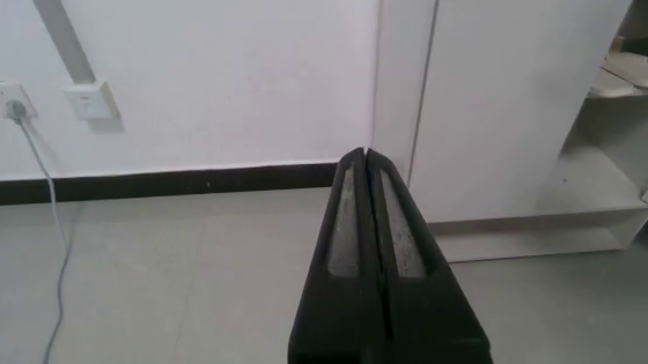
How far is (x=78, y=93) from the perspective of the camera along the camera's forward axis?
761mm

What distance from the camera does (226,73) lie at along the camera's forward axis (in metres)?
0.788

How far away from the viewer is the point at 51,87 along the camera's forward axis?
77.5 centimetres

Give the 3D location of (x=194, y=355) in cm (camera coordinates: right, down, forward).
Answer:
(-24.1, 32.2, 70.4)

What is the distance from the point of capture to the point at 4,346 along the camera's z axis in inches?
28.30

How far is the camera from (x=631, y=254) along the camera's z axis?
84.9cm

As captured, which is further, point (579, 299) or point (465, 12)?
point (579, 299)

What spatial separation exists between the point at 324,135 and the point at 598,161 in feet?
2.084

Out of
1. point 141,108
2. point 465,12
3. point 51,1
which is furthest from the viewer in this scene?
point 141,108

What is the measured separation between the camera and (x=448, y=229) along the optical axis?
32.55 inches

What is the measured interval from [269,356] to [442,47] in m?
0.603

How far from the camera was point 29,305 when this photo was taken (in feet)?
2.531

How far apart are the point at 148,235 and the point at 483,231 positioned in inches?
30.36

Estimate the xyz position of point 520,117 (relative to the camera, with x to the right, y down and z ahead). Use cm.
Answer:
(31.2, -10.4, 58.9)

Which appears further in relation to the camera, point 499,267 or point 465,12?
point 499,267

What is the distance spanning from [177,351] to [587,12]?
2.822 feet

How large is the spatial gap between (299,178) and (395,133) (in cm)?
40.4

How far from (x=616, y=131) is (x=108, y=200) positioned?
1.213 meters

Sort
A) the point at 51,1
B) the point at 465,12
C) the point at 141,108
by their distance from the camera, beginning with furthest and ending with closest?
the point at 141,108 > the point at 51,1 > the point at 465,12

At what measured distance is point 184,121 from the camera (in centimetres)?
84.8

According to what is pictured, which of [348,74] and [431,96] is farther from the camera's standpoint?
[348,74]

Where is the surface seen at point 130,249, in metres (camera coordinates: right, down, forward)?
(-0.440, 0.152, 0.859)

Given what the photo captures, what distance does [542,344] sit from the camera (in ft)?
2.343
